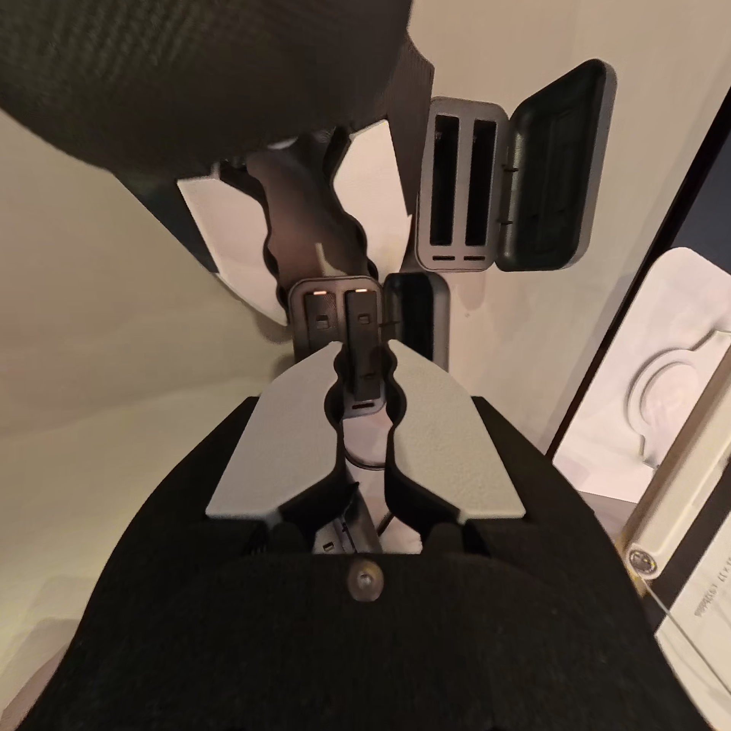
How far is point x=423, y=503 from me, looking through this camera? It's about 67 mm away.
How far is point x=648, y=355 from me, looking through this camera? It's about 269 mm away.
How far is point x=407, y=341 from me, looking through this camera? It's about 150 mm away.
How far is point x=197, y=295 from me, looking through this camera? It's about 181 mm away.
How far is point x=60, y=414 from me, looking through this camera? It's about 180 mm away.
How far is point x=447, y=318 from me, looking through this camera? It's about 126 mm away.
